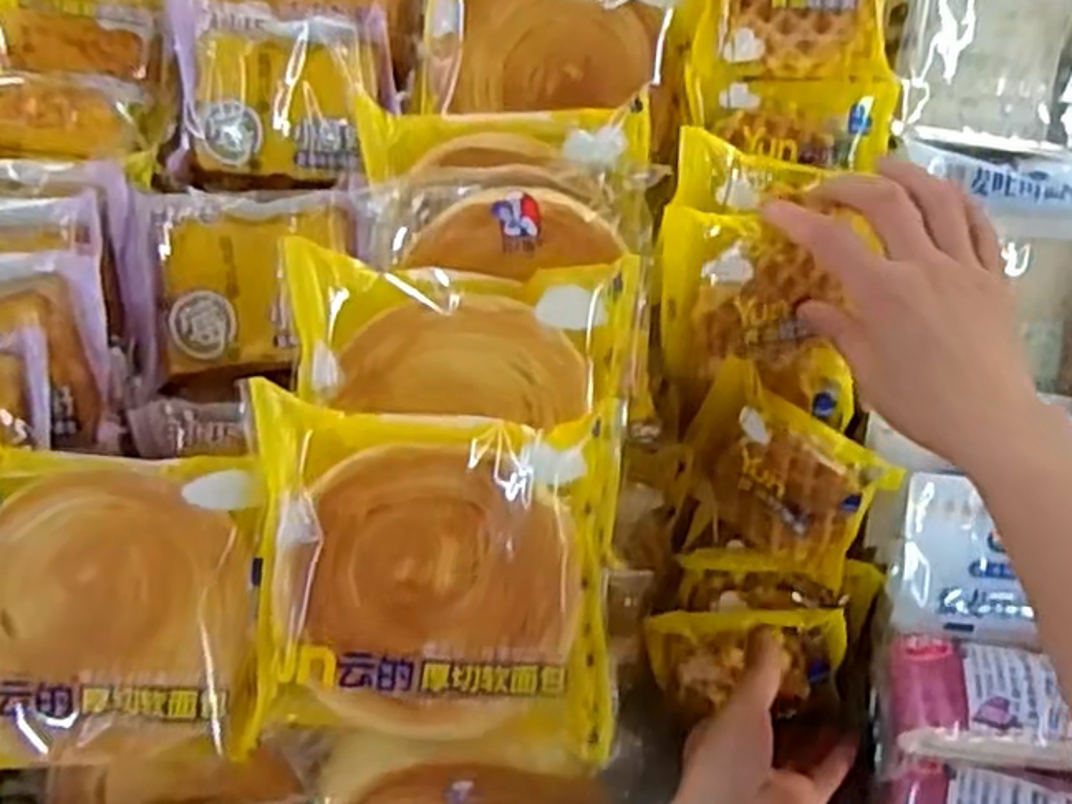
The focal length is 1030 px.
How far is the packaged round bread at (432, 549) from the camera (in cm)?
45.3
